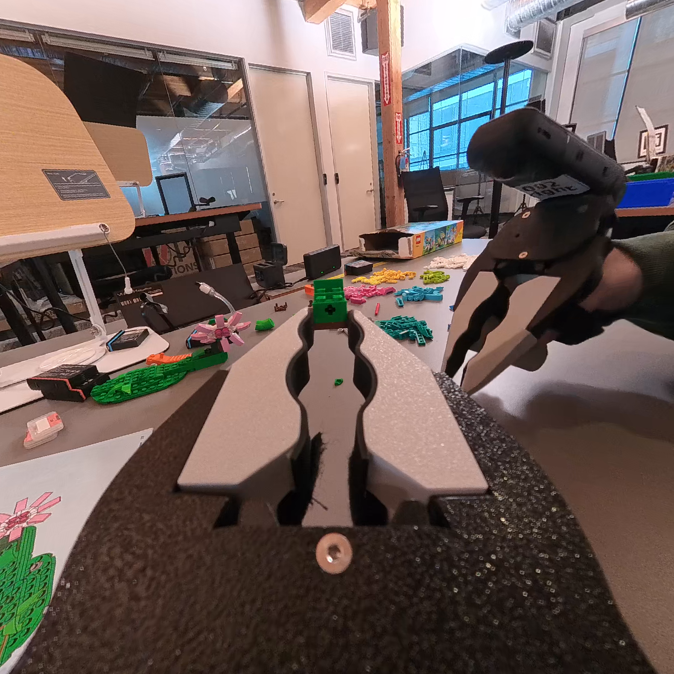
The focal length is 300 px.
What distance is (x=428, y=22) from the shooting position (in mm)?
3996

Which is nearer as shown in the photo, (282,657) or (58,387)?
(282,657)

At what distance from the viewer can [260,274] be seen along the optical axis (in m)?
0.680

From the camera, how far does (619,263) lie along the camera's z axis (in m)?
0.221

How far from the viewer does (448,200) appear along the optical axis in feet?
13.072

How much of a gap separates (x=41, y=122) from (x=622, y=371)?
2.353 feet

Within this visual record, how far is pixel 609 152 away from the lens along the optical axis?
307.8 cm

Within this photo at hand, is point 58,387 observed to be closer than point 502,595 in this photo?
No

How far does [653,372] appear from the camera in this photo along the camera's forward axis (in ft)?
0.863

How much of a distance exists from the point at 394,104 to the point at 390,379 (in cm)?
428.6

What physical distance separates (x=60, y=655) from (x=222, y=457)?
0.113 ft

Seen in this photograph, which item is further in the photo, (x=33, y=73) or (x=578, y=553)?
(x=33, y=73)

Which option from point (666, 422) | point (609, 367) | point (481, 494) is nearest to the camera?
point (481, 494)

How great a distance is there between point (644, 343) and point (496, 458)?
0.358 m

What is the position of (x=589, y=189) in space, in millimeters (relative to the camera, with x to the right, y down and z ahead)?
(169, -99, 210)

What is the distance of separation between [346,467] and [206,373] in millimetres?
221

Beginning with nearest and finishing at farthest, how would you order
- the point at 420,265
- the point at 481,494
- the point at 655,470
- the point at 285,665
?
the point at 285,665
the point at 481,494
the point at 655,470
the point at 420,265

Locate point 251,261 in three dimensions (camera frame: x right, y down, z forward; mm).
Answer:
(-1203, -1044, 4199)

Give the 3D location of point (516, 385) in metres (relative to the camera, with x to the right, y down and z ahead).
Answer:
(0.155, 0.042, 0.268)

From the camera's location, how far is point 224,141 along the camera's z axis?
369.2 centimetres

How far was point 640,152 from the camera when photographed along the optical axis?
3.166 m

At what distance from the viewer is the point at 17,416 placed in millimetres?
307

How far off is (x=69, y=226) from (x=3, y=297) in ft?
5.413
